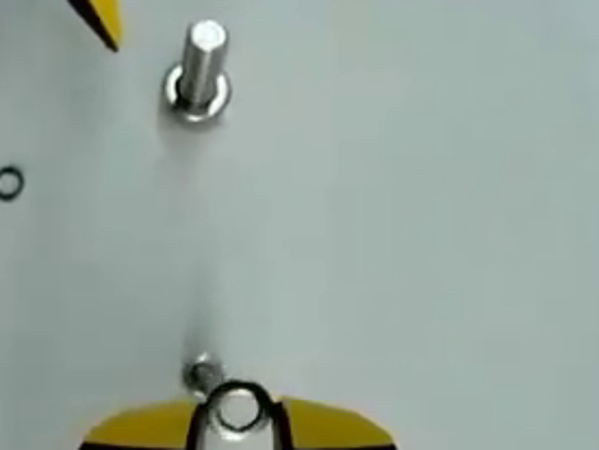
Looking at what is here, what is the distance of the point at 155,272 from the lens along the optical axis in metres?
0.221

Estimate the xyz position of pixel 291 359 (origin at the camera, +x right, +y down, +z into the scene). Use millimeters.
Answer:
(-3, 70, 235)

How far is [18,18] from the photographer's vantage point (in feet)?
0.729

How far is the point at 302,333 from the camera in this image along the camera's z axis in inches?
9.42

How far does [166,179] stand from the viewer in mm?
232

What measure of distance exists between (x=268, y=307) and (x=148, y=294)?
0.202 feet

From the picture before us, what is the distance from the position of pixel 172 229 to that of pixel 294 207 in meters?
0.067

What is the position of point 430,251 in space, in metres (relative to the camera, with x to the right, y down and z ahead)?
(0.081, 0.016, 0.274)

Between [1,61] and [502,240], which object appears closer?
[1,61]

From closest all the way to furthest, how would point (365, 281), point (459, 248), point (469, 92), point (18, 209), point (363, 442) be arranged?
point (363, 442)
point (18, 209)
point (365, 281)
point (459, 248)
point (469, 92)

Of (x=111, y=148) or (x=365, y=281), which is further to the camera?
(x=365, y=281)

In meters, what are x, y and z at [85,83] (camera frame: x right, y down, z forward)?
(-0.117, -0.079, 0.228)

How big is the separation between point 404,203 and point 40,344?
218 millimetres

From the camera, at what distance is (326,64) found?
0.279 m

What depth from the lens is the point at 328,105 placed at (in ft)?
0.894

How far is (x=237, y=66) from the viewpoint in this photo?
0.259 meters

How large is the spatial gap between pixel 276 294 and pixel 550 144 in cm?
25.8

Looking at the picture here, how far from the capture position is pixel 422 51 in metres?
0.308

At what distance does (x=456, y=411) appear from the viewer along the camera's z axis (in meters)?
0.260

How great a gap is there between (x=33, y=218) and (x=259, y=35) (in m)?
0.172

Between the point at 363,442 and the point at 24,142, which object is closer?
the point at 363,442

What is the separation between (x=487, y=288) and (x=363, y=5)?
20.9 centimetres

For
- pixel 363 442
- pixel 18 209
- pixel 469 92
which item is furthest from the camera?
pixel 469 92
